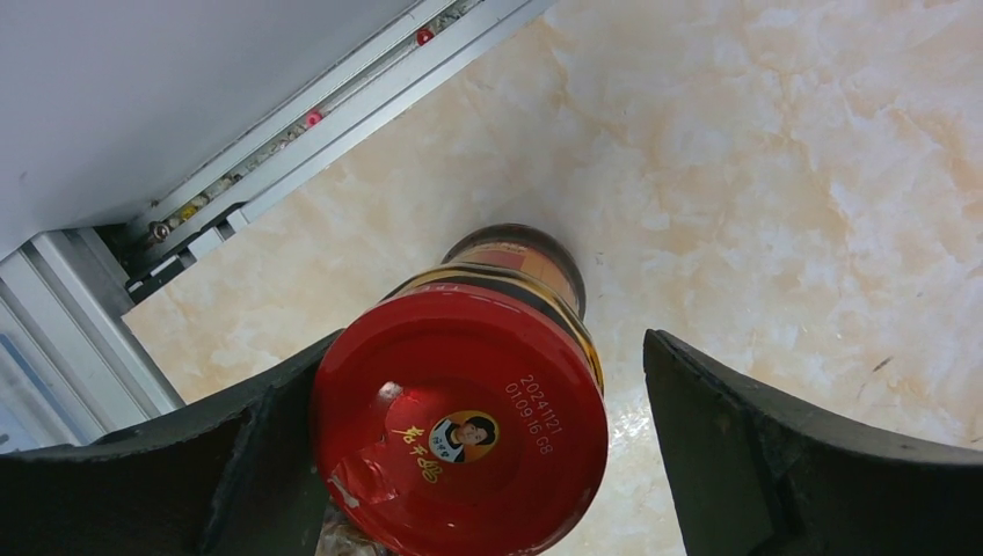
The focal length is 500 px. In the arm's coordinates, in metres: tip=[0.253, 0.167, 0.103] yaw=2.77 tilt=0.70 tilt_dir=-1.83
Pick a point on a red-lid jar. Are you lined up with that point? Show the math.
Red-lid jar: pixel (458, 423)
Where the gripper would land if lowered straight down: (499, 343)
Gap right in the picture: about -0.003 m
Gap up in the picture: about -0.002 m
Picture right, in the arm's axes = (cos(yaw), sin(yaw)) = (cos(2.77), sin(2.77)) = (-0.932, 0.363)
Picture up, in the arm's axes = (-sin(yaw), cos(yaw)) = (-0.363, -0.932)
Move = gap right * picture right + gap up * picture up = -0.003 * (-0.932, 0.363) + (-0.002) * (-0.363, -0.932) = (0.004, 0.001) m
Target = tip + move = (0.253, 0.167) + (0.004, 0.001) = (0.257, 0.168) m
Length of the move = sqrt(0.004^2 + 0.001^2) = 0.004 m
Lined up (within 0.02 m)? 0.004 < 0.02, so yes
